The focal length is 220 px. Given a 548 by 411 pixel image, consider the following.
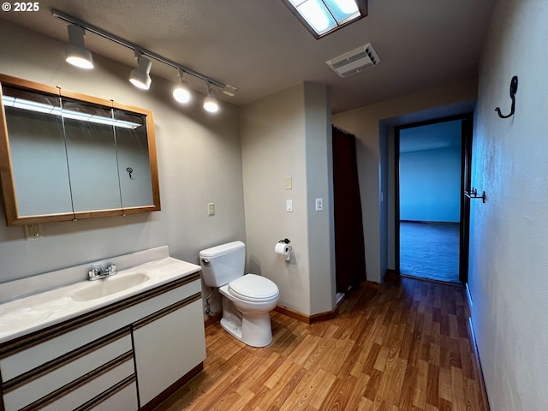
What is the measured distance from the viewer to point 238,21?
4.02 feet

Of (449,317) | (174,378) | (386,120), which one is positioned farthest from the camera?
(386,120)

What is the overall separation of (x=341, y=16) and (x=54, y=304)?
216cm

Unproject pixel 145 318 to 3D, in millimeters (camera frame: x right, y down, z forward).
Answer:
(-740, 652, 1244)

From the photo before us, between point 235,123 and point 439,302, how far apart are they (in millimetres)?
2952

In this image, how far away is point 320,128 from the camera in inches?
79.4

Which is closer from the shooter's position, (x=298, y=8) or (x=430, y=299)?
(x=298, y=8)

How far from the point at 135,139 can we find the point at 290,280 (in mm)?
1831

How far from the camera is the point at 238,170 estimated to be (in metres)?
2.41

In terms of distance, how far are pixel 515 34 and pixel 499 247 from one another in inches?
36.1

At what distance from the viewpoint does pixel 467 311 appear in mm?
2156

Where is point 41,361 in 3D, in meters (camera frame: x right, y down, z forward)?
(-0.99, 0.67, 0.92)

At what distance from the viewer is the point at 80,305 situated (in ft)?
3.47

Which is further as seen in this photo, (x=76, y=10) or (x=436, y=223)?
(x=436, y=223)

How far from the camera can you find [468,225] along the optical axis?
2562 mm

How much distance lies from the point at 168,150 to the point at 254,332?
5.59ft

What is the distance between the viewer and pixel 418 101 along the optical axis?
235cm

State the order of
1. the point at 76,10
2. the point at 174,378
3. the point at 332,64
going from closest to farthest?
the point at 76,10
the point at 174,378
the point at 332,64

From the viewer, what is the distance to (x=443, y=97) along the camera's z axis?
2211 millimetres

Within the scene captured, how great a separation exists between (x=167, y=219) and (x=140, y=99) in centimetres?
95

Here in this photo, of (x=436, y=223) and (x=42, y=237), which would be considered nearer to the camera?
(x=42, y=237)

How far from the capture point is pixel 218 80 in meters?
1.87

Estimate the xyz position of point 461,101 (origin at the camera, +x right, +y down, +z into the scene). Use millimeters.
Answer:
(1849, -1028, 2141)
